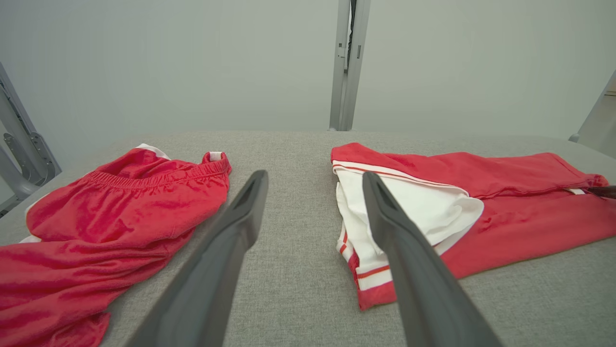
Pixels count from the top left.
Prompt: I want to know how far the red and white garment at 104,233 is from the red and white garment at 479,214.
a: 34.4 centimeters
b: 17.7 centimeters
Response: a: 34.4 centimeters

